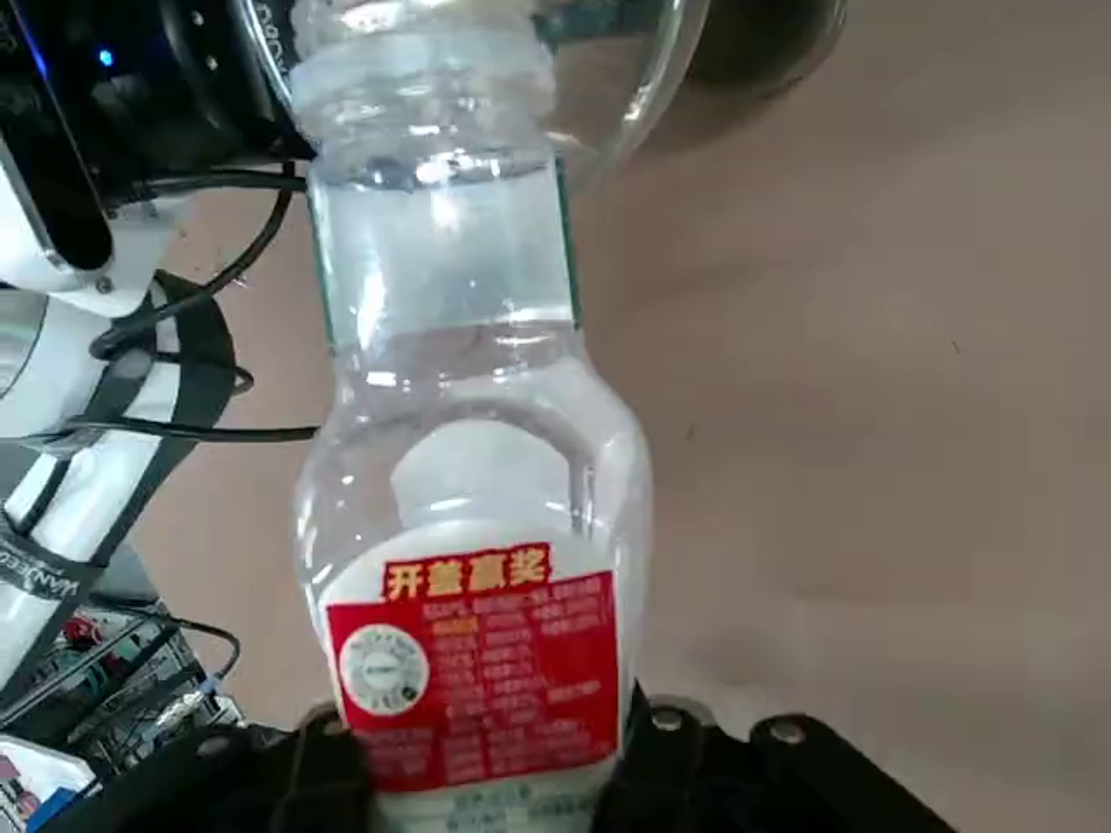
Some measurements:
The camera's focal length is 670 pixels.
A grasp on the red label located at [479, 675] requires a jaw opening of about 1.6 in.
